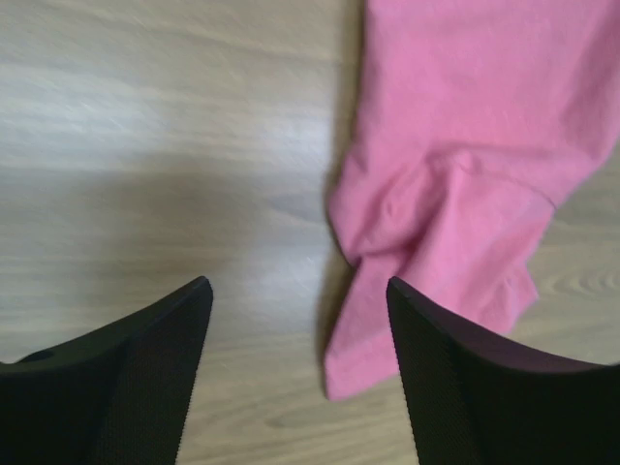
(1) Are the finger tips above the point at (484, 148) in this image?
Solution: No.
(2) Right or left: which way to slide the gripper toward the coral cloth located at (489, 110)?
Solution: Right.
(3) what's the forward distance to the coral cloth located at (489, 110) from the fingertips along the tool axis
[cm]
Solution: 13.6 centimeters.
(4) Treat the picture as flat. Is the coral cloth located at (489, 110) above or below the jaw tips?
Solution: Above.
